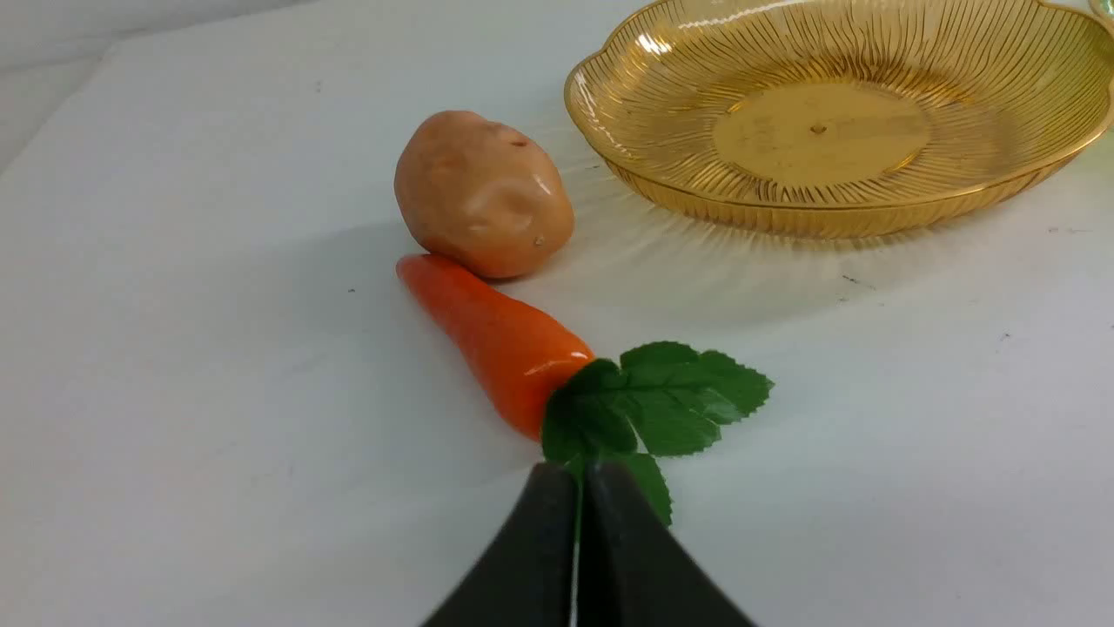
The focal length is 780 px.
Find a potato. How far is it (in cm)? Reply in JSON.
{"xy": [484, 192], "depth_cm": 32.5}
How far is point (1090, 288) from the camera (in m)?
0.300
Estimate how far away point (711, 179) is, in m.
0.384
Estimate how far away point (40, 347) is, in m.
0.373
